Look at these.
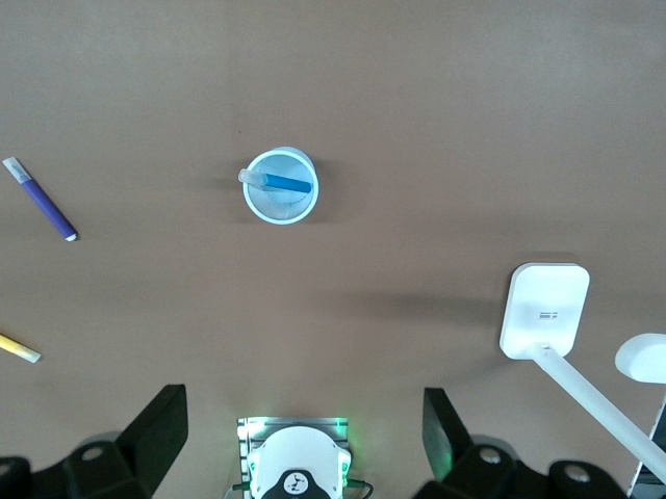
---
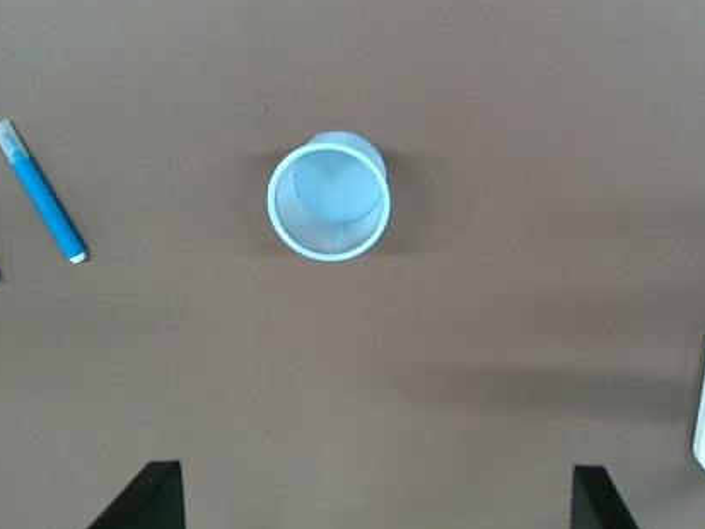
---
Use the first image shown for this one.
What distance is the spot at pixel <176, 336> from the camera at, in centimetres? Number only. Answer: 65.4
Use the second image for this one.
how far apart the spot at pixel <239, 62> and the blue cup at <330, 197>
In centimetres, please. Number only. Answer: 13.5
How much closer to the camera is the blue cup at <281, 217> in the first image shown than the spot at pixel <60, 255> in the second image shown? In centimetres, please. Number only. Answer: 11.1
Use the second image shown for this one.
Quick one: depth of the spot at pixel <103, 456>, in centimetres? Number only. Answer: 69.3
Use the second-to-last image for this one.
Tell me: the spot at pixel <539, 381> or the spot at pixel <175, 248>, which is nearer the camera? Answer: spot at pixel <175, 248>
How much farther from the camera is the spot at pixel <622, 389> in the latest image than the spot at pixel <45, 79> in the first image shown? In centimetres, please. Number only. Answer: 10.5
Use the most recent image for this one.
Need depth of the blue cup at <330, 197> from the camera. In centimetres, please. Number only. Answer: 58.0
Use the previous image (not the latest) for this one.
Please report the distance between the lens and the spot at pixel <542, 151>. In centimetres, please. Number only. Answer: 57.4
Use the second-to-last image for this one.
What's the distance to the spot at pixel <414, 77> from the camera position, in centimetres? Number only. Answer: 53.6
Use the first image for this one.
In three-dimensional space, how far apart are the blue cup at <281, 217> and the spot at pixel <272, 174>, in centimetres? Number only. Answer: 8.5
